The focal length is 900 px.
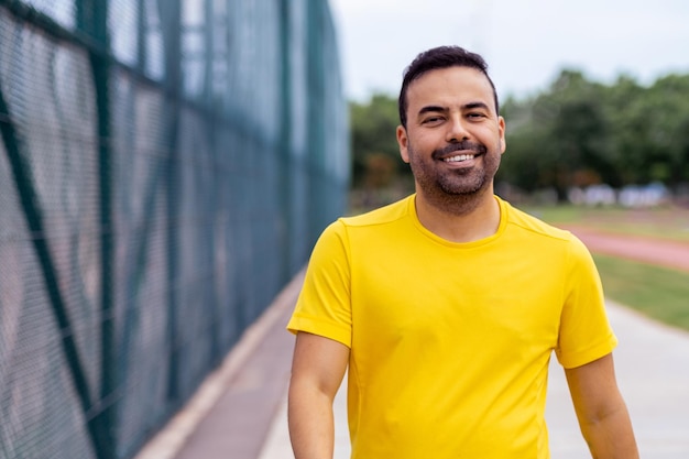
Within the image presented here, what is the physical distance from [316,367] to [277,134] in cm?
1071

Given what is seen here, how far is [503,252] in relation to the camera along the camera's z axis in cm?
202

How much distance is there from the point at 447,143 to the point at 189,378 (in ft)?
15.6

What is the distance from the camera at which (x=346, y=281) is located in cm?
200

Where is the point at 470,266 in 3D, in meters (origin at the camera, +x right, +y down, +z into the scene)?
(0.28, 0.08, 1.98)

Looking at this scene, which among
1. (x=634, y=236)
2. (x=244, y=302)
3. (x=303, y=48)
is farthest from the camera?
(x=634, y=236)

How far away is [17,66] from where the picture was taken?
10.7 feet

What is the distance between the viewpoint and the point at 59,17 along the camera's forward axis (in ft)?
12.1

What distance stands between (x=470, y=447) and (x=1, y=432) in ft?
5.87

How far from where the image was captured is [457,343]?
1944 millimetres

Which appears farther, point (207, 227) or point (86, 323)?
point (207, 227)

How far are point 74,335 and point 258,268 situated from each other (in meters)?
6.60

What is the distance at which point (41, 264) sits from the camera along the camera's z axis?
3.45 m

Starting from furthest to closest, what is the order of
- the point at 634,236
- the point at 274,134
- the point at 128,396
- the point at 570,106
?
the point at 570,106 → the point at 634,236 → the point at 274,134 → the point at 128,396

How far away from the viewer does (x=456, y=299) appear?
195 cm

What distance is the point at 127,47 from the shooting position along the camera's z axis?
15.5 feet

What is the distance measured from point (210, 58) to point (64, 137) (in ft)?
12.0

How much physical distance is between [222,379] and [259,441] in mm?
1871

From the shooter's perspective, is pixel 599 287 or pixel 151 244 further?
pixel 151 244

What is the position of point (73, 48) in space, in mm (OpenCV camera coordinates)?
(-1166, -776, 3877)

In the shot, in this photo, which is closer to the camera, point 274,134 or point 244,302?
point 244,302

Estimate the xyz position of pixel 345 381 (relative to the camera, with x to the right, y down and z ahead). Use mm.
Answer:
(4, 1234, 7324)

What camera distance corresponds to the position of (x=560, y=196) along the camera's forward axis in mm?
75438
